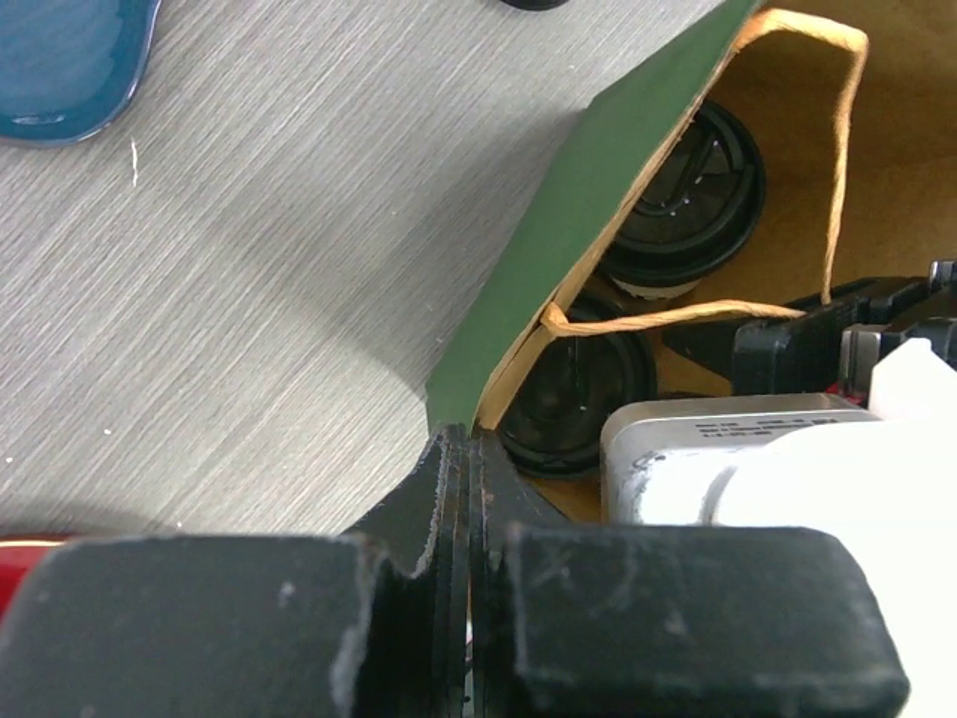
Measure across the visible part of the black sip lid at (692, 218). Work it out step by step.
True size ≈ 7.6 cm
Edge pixels: (647, 286), (750, 134)
Size in pixels = √((750 − 647)² + (286 − 134)²) = 184 px
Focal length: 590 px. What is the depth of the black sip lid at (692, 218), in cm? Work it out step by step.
Distance from the camera = focal length × true size / size in pixels = 590 × 7.6 / 184 = 24.4 cm
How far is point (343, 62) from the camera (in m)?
0.34
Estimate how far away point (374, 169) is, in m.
0.35
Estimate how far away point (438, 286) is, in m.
0.38
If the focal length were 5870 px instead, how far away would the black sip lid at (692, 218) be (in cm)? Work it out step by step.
Distance from the camera = focal length × true size / size in pixels = 5870 × 7.6 / 184 = 242.5 cm
